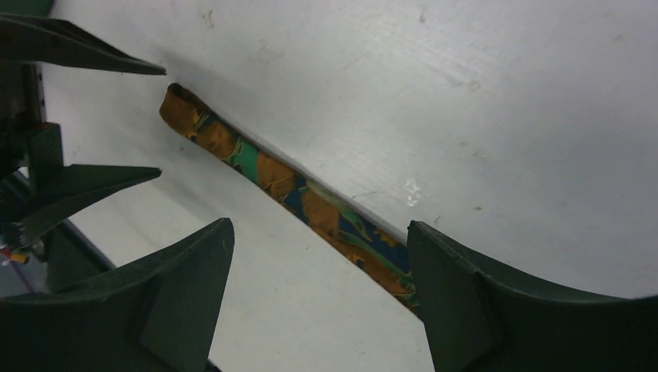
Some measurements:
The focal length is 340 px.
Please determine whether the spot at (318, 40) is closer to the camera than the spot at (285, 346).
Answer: yes
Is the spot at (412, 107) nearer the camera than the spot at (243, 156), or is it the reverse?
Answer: the spot at (412, 107)
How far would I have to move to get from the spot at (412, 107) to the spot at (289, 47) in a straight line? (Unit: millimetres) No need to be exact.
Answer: about 109 millimeters
